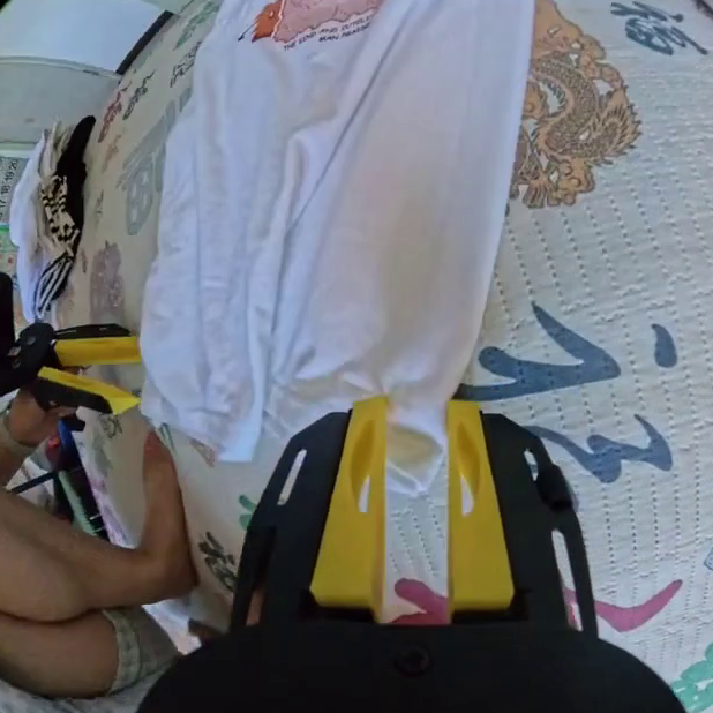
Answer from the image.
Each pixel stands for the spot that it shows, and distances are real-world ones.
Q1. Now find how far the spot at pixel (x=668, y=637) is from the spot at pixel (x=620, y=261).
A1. About 24.3 cm, straight-line.

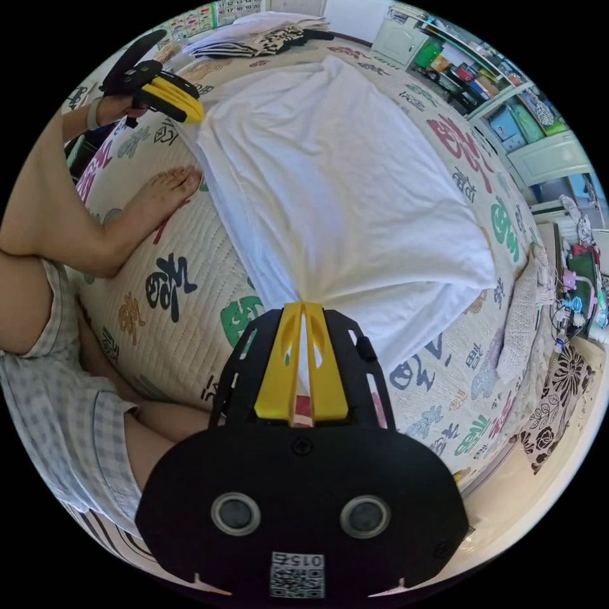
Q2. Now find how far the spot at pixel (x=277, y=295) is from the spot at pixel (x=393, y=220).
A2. About 17.2 cm, straight-line.

